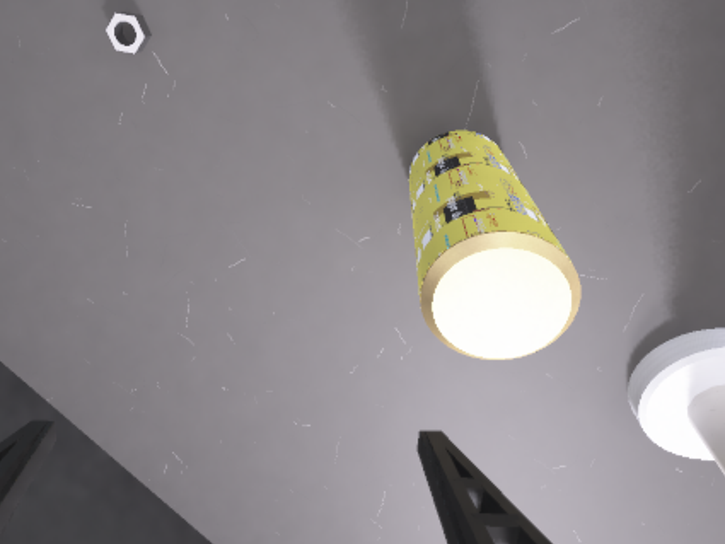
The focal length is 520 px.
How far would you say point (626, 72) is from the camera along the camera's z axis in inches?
10.78

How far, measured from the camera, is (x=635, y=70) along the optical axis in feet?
0.897

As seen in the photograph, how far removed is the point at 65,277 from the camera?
13.93 inches

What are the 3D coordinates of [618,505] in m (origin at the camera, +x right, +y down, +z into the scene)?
(0.184, 0.170, 0.430)

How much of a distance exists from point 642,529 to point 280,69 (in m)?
0.427

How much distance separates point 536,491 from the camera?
43.0 centimetres

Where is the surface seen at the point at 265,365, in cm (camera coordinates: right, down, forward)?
(-7.4, 6.9, 38.4)

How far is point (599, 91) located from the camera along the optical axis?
0.915 ft

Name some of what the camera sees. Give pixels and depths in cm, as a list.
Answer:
- nut (118, 36): 26.3 cm
- can (485, 253): 17.8 cm

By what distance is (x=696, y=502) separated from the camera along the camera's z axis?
1.387 feet

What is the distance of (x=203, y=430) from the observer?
42.3cm

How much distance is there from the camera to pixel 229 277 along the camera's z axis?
1.137 ft

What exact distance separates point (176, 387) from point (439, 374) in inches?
7.88

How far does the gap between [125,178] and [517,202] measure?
238 mm
